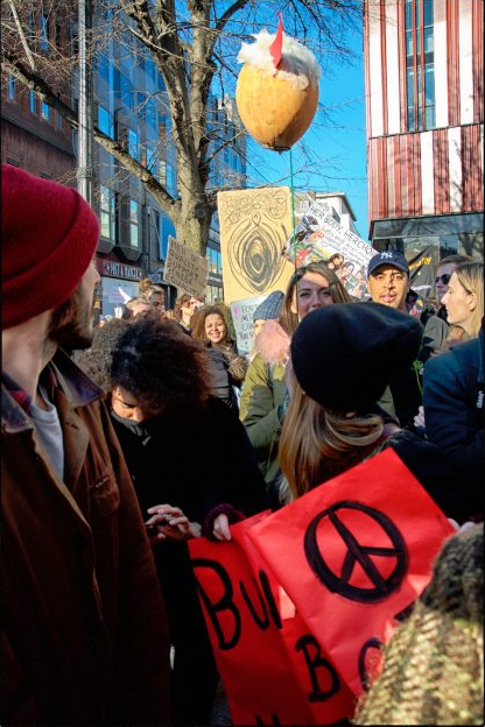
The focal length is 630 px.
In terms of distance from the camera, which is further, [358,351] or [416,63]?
[416,63]

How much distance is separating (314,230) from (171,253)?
4.69 feet

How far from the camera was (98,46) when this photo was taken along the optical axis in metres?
10.2

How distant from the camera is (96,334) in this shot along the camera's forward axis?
2.57 meters

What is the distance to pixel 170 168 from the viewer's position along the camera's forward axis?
35.7 metres

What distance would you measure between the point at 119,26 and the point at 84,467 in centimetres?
1063

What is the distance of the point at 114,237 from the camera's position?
30.5 metres

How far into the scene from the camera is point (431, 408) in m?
2.59

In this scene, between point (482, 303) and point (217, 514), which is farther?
point (482, 303)

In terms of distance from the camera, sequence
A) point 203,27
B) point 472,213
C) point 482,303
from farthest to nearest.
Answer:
point 472,213 → point 203,27 → point 482,303

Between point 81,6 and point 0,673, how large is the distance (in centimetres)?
876

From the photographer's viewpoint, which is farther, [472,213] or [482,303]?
[472,213]

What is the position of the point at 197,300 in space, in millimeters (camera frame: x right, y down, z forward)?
(-511, -723, 7206)

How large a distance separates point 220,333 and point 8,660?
4.56 m

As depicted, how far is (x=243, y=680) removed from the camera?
1894 mm

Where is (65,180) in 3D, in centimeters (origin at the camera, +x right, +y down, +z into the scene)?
(-411, -427, 1473)

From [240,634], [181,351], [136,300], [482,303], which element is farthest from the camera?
[136,300]

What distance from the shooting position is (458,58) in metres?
17.0

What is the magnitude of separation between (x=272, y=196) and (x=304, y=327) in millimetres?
4257

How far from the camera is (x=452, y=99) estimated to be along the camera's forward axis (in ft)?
56.2

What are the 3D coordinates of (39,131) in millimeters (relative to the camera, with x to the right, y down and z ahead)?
(-7516, -8592, 23390)

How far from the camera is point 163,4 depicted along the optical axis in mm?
9896

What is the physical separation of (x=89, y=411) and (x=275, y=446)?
1722 millimetres
